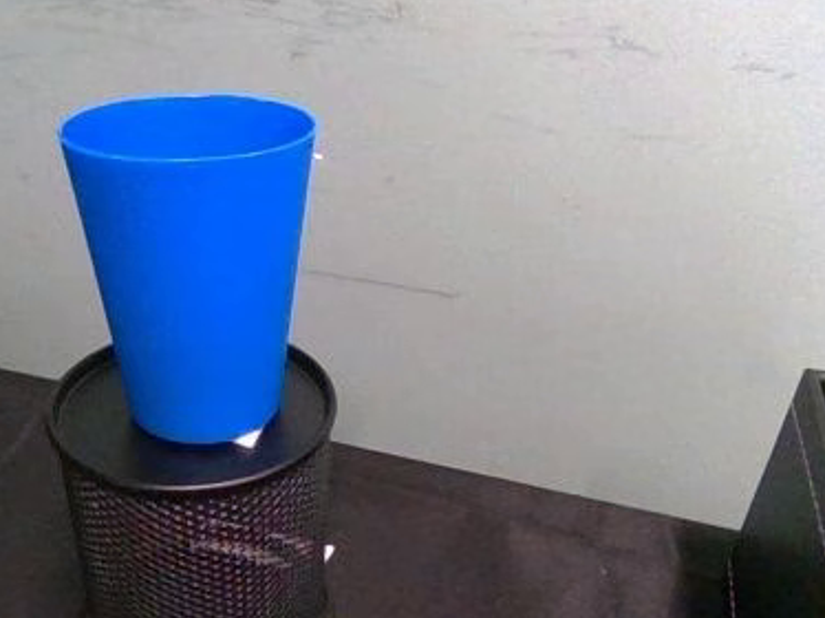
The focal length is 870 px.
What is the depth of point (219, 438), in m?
0.238
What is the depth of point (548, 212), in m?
0.577
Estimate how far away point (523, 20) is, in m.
0.522
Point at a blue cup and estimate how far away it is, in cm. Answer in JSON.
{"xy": [188, 184], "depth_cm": 18.9}
